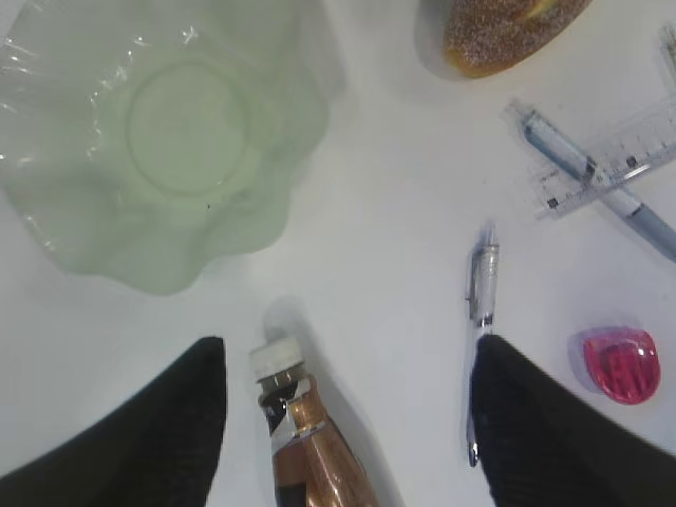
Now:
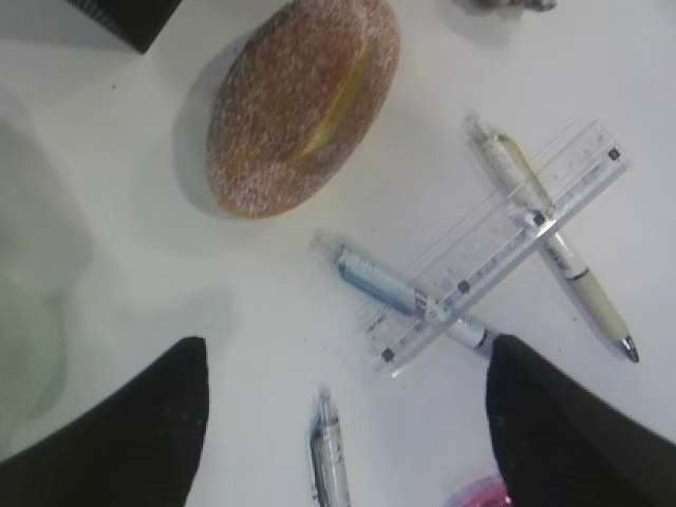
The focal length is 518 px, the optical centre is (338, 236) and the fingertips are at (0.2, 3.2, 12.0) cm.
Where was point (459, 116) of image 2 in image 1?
[657, 25]
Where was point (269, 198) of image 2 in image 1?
[491, 51]
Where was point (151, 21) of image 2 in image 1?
out of view
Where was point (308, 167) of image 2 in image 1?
[530, 26]
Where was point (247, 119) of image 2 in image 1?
out of view
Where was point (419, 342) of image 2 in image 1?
[583, 200]
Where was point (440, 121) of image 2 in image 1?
[639, 26]
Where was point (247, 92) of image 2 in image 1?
out of view
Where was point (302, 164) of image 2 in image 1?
[526, 23]
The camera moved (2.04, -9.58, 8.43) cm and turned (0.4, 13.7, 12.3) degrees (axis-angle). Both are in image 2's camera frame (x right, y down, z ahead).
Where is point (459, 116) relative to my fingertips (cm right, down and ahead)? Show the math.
Match in image 1: (657, 25)
Lens distortion: small
Corrected for the turn = (657, 25) rotated by (-0.4, -13.7, -12.3) degrees = (461, 5)
Disparity in y = 5 - 116 = -111 px
Pixels from centre = 5 - 236 = -231 px
Depth = (focal length · move down - pixels from centre · move ahead) / disparity = (518 · (-9.58) - (-231) · 8.43) / (-111) = (-4962.44 - (-1947.33)) / (-111) = -3015.11 / (-111) = 27.2 cm
Right of the camera = (x - centre x) · depth / focal length = (459 - 338) · 27.2 / 518 = 6.4 cm
Down from the camera = (y - centre y) · depth / focal length = (116 - 236) · 27.2 / 518 = -6.3 cm
From the fingertips = (right, down, depth) - fingertips = (6.4, -6.3, 27.2) - (0.2, 3.2, 12.0) = (6.2, -9.5, 15.2) cm
Would the fingertips close on that exact spot? no
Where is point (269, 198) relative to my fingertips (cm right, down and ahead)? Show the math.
Match in image 1: (491, 51)
Lens distortion: small
Corrected for the turn = (491, 51) rotated by (-0.4, -13.7, -12.3) degrees = (323, 46)
Disparity in y = 46 - 198 = -152 px
Pixels from centre = 46 - 236 = -190 px
Depth = (focal length · move down - pixels from centre · move ahead) / disparity = (518 · (-9.58) - (-190) · 8.43) / (-152) = (-4962.44 - (-1601.7)) / (-152) = -3360.74 / (-152) = 22.1 cm
Right of the camera = (x - centre x) · depth / focal length = (269 - 338) · 22.1 / 518 = -2.9 cm
Down from the camera = (y - centre y) · depth / focal length = (198 - 236) · 22.1 / 518 = -1.6 cm
From the fingertips = (right, down, depth) - fingertips = (-2.9, -1.6, 22.1) - (0.2, 3.2, 12.0) = (-3.1, -4.8, 10.1) cm
Would the fingertips close on that exact spot? no
